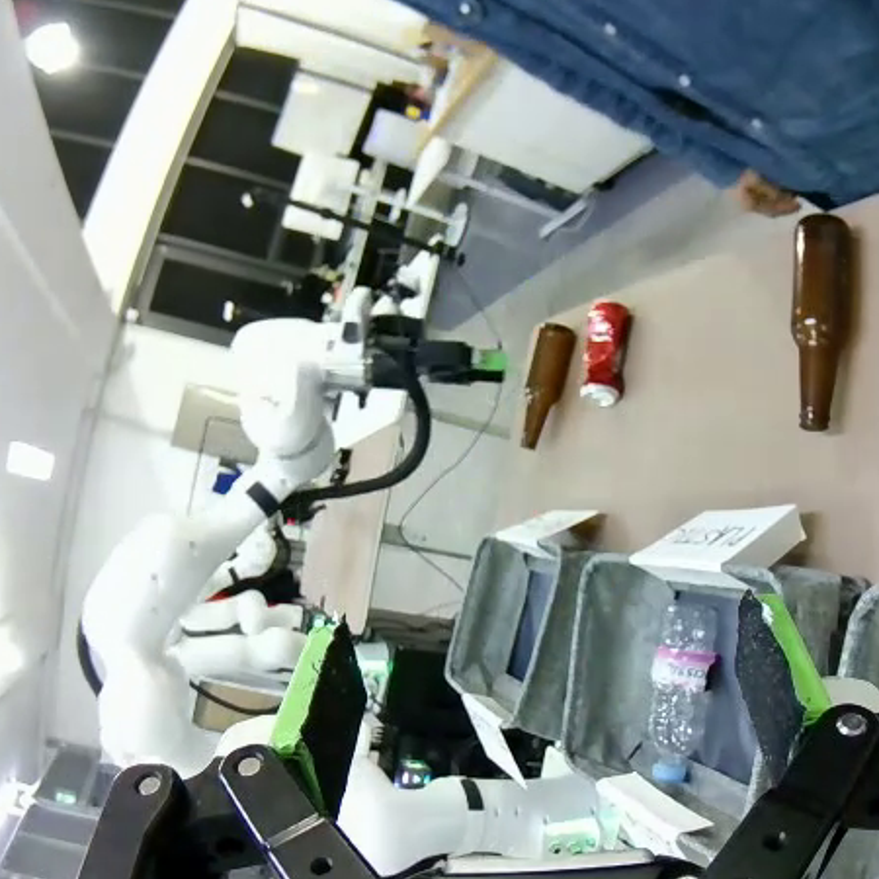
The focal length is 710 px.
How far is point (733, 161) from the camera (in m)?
0.607
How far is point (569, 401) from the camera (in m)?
0.921
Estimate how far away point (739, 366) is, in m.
0.631
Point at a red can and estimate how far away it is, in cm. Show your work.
Pixel: (602, 389)
Opposite edges: (600, 405), (611, 302)
Apparent size = √((611 − 600)² + (405 − 302)²) = 104 px
Actual size ≈ 12.3 cm
Distance = focal length × actual size / apparent size = 710 × 12.3 / 104 = 84.0 cm
